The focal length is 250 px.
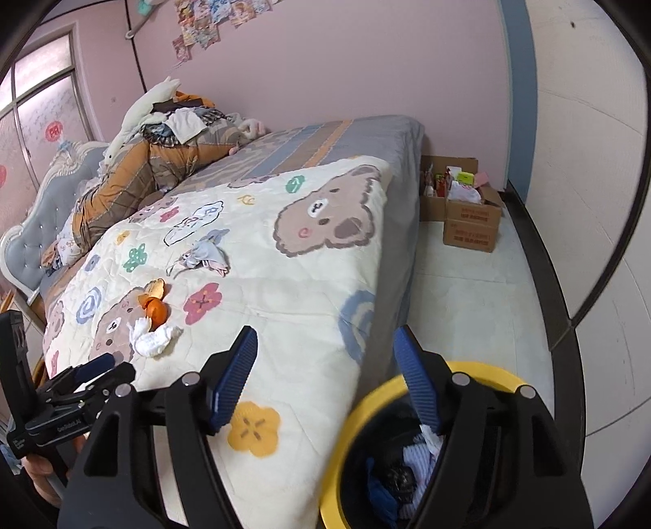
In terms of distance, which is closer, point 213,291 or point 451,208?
point 213,291

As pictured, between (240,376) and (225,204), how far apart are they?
0.621 metres

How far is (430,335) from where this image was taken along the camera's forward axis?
0.845 meters

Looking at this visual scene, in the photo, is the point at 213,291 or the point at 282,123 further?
the point at 282,123

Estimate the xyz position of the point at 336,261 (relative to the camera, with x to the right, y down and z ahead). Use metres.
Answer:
(0.013, -0.005, 0.325)

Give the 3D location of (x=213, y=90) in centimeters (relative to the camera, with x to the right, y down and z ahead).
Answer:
(-89.9, -138.0, 147.0)

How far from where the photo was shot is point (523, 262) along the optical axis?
3.205 feet

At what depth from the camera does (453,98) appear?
107.8cm

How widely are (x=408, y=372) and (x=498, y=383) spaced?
22.8 centimetres

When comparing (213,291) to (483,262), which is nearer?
(213,291)

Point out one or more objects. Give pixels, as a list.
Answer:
- yellow-rimmed bin (346, 427)

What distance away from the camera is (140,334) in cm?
28.9

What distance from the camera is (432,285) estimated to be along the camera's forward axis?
101.4cm

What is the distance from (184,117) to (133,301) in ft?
4.183

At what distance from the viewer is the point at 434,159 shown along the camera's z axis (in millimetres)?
1373

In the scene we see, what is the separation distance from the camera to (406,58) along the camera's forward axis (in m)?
1.010

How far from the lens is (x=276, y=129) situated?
160.6 cm

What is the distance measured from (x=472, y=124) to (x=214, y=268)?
1.559 meters
